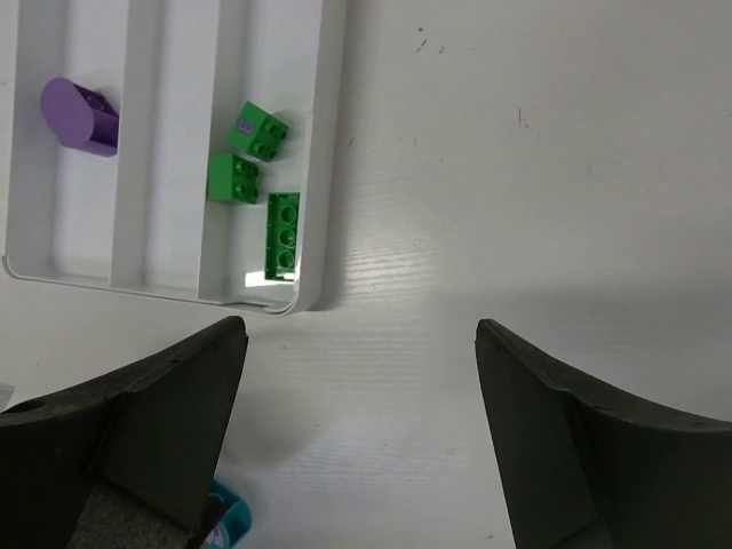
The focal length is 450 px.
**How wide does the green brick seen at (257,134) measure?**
The green brick seen at (257,134): about 3.4cm.

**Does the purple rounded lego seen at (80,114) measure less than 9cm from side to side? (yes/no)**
yes

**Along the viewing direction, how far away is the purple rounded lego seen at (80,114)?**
34.5cm, roughly.

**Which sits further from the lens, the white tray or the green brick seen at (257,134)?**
The white tray, I'd say.

